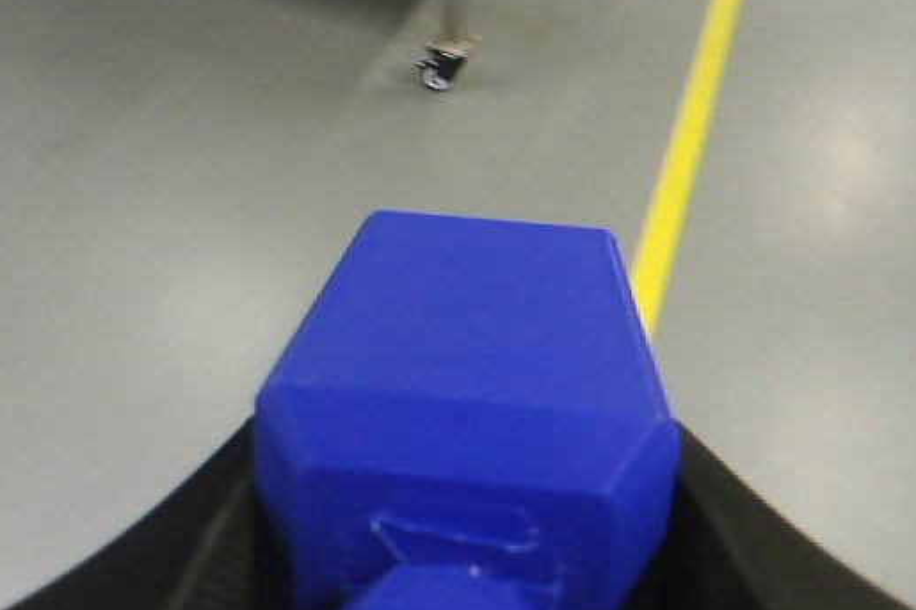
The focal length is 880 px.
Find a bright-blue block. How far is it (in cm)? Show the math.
Pixel: (461, 413)
Edge pixels: (256, 409), (677, 455)
Size in the image = √((677 - 256)² + (455 - 409)²) = 424 px
Actual size ≈ 5.0 cm
Distance from the camera = focal length × actual size / size in the image = 880 × 5.0 / 424 = 10.4 cm
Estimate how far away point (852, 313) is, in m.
1.471
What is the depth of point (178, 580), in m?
0.082
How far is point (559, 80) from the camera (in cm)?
183.3
